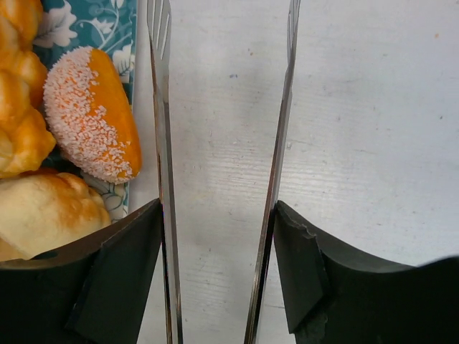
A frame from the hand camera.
**Question:** To bring the sugared bun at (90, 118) and the gripper together by moving only the gripper, which way should it go in the camera view: right or left?
**Answer:** left

**Question:** Calling sorted(objects, key=lambda o: o.y) on pixel coordinates with y pointing down, which is first, the pale golden roll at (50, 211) or the sugared bun?
**Answer:** the sugared bun

**Question:** If you read the image row by row starting at the top edge, which of the pale golden roll or the sugared bun comes up first?
**Answer:** the sugared bun

